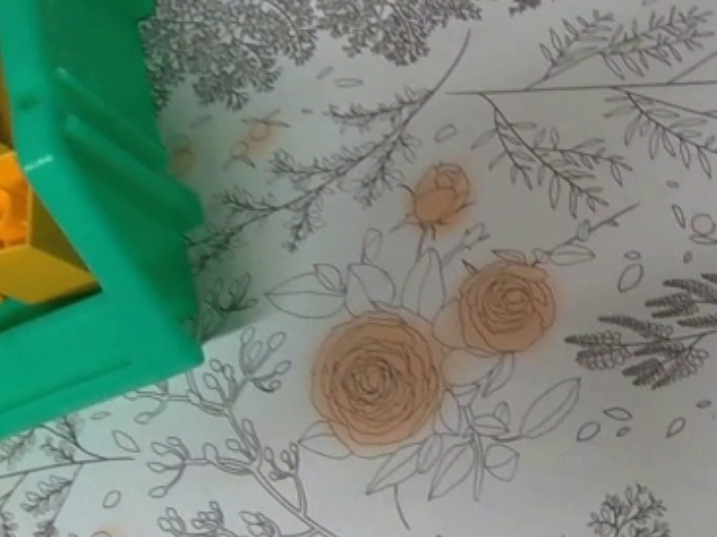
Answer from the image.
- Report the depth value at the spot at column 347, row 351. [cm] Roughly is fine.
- Estimated at 22cm.
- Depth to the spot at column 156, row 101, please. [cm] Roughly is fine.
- 27cm or so.
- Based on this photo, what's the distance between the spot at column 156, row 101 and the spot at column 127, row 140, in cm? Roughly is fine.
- About 7cm, straight-line.
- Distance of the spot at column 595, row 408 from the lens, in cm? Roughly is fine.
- That's 19cm.
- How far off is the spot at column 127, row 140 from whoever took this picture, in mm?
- It's 212mm away.
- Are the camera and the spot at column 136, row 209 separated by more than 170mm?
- Yes
